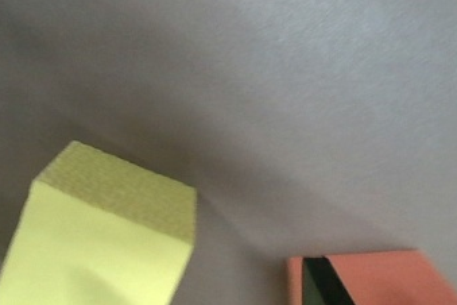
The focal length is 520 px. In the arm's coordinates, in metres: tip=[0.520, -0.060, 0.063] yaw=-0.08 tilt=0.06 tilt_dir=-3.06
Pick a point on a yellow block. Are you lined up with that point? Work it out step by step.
Yellow block: pixel (101, 282)
Spot straight below the gripper: (150, 263)
Error right in the picture: about -0.015 m
Error up in the picture: about -0.007 m
Picture right, in the arm's axes = (cos(yaw), sin(yaw)) = (cos(-0.08), sin(-0.08)) = (0.997, -0.080)
Picture up, in the arm's axes = (-sin(yaw), cos(yaw)) = (0.080, 0.997)
Move = error right * picture right + error up * picture up = -0.015 * (0.997, -0.080) + (-0.007) * (0.080, 0.997) = (-0.016, -0.006) m
New position = tip + move = (0.520, -0.060) + (-0.016, -0.006) = (0.504, -0.066) m
Distance to move = sqrt((-0.016)^2 + (-0.006)^2) = 0.017 m
Lined up (within 0.02 m)? 0.017 < 0.02, so yes
